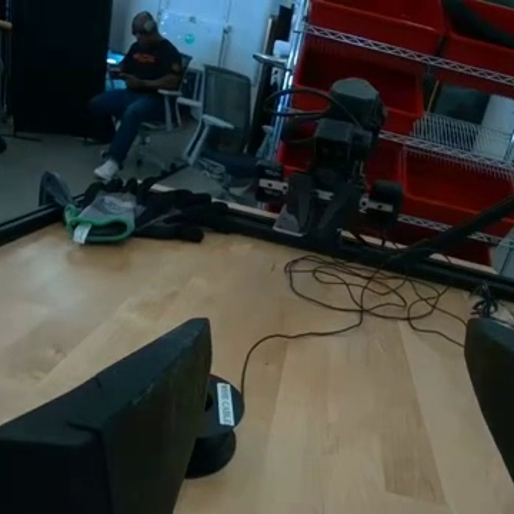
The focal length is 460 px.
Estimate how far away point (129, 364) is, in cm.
8.0
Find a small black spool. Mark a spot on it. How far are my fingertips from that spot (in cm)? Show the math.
Where the fingertips would meet: at (344, 341), depth ≈ 11.0 cm
Small black spool: at (214, 447), depth ≈ 29.1 cm
Forward = object depth − fingertip depth = 29.1 − 11.0 = 18.1 cm
Right of the fingertips ≈ -6.5 cm
Down from the fingertips ≈ 9.9 cm
Distance = √(forward² + right² + down²) = √(18.1² + (-6.5)² + 9.9²) = 21.6 cm
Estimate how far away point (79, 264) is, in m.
0.524
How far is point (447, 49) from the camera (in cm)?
173.0
